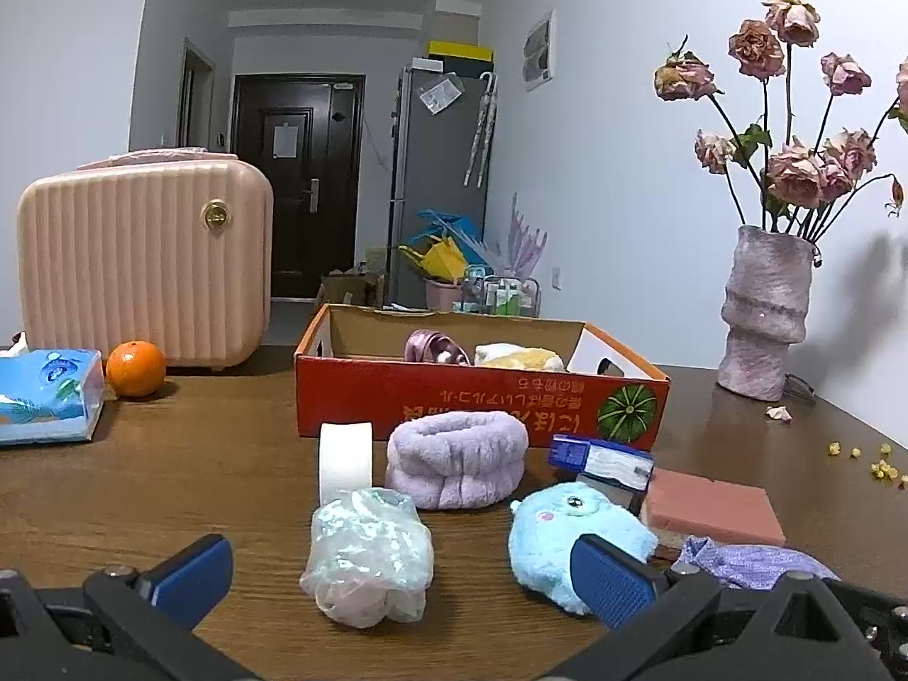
quick check: the lilac fluffy headband at pixel [455, 467] or the pink suitcase at pixel [146, 263] closer to cam?
=> The lilac fluffy headband.
The tissue pack at pixel [27, 396] is how far from the camera in cm?
=> ~35.9 centimetres.
Which of the purple scrunchie at pixel [438, 347] and the blue plush toy at pixel [550, 543] is the camera farther from?
=> The purple scrunchie.
How far is it from the crinkly iridescent bag at pixel [367, 559] over to the purple knit pouch at pixel [745, 565] in cm?
=> ~19.3 centimetres.
Before I do anything, I need to know how wide the lilac fluffy headband at pixel [455, 467] is. Answer in cm.
=> ~9.6 centimetres.
